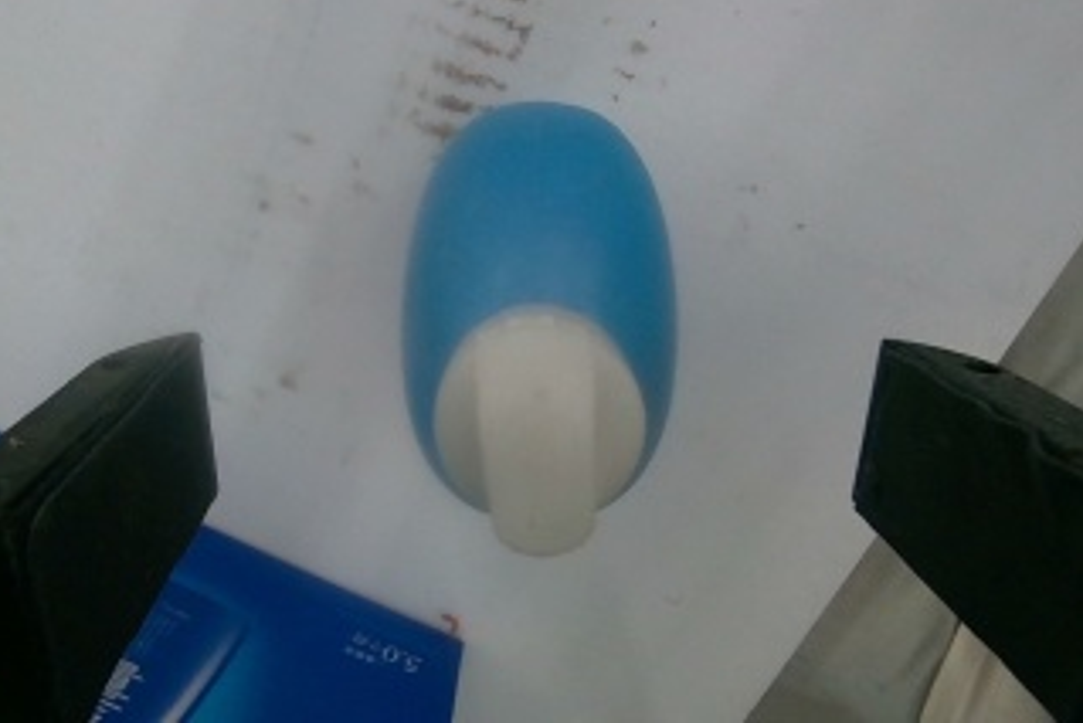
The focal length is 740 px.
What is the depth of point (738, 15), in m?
0.267
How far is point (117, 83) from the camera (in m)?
0.295
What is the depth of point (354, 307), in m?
0.309
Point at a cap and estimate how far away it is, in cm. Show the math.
Position in the image: (541, 446)
Edge pixels: (463, 346), (612, 494)
Size in the image = sqrt((612 - 463)^2 + (494 - 346)^2) = 210 px
Physical size: about 3.2 cm
Distance from the camera = focal length * physical size / size in the image = 740 * 3.2 / 210 = 11.3 cm
